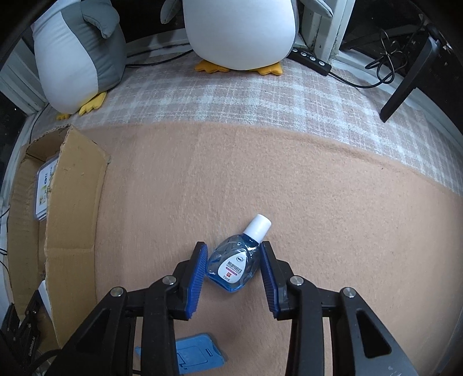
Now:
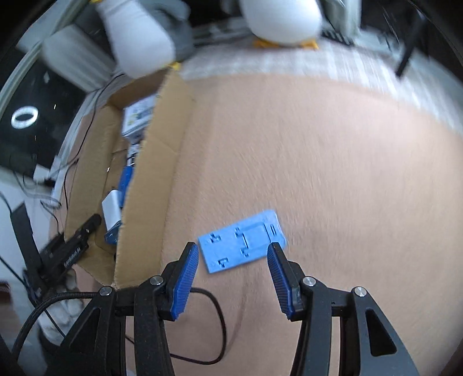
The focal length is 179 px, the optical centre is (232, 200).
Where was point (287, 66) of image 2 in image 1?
[235, 106]
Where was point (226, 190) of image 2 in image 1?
hidden
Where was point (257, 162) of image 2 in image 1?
hidden
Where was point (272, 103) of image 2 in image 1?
[205, 179]
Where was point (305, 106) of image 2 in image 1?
[253, 186]
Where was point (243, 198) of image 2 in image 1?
hidden
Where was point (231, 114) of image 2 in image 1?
[149, 195]
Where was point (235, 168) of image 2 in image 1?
hidden
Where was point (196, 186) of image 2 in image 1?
hidden
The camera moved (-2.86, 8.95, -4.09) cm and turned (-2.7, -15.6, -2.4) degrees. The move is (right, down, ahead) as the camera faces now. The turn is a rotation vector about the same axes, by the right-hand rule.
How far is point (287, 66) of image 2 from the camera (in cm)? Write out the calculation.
In image 1: (235, 106)
Lens distortion: too large to triangulate
Depth by eye ≈ 18.9 cm
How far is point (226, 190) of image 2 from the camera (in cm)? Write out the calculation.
In image 1: hidden, so can't triangulate
Depth by eye ≈ 17.9 cm
